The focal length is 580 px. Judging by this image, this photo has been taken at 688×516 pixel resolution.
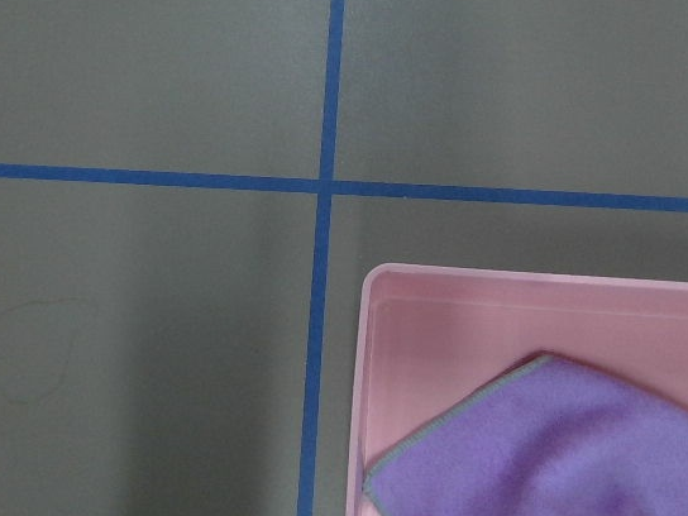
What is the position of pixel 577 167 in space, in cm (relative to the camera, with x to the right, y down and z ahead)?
(16.5, -6.4, 41.6)

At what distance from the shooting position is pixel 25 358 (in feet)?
1.314

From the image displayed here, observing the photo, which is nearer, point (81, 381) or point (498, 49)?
point (81, 381)

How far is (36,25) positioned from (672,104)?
47.0 centimetres

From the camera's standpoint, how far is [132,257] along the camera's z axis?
16.11 inches

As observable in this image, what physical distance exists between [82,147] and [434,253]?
264 mm

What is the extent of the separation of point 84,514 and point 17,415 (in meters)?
0.081

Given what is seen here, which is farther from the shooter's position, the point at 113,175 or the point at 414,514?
the point at 113,175

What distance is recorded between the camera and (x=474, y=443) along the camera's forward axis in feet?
1.269

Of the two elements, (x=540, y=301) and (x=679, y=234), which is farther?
(x=679, y=234)

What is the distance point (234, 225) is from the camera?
41.2cm

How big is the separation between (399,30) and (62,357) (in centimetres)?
33.4

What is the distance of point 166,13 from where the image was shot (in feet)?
1.419

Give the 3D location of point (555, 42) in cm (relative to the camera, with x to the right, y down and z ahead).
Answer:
(15.4, -15.7, 42.8)

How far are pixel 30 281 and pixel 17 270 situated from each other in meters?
0.013

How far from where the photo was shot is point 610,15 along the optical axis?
431mm

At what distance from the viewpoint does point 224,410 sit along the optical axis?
396 mm

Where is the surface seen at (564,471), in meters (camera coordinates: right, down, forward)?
(0.138, 0.133, 0.369)

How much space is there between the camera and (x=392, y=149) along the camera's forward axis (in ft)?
1.372

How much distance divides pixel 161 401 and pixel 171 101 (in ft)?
0.700

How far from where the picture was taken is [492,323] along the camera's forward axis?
1.313 ft
